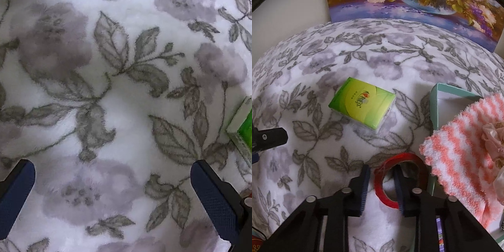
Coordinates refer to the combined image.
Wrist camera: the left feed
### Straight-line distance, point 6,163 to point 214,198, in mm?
Roughly 135 mm.

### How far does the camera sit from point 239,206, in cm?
About 7.0 cm from the camera.

